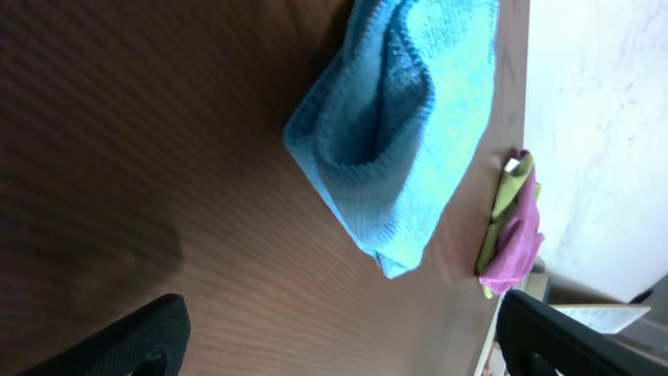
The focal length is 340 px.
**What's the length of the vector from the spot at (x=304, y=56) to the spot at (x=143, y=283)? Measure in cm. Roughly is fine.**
10 cm

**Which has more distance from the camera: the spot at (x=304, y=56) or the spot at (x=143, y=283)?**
the spot at (x=304, y=56)

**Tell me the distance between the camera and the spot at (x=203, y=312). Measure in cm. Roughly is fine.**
13 cm

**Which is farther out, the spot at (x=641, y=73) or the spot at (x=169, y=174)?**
the spot at (x=641, y=73)

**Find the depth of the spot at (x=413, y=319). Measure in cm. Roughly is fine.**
35 cm

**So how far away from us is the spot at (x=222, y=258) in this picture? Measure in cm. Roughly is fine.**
13 cm

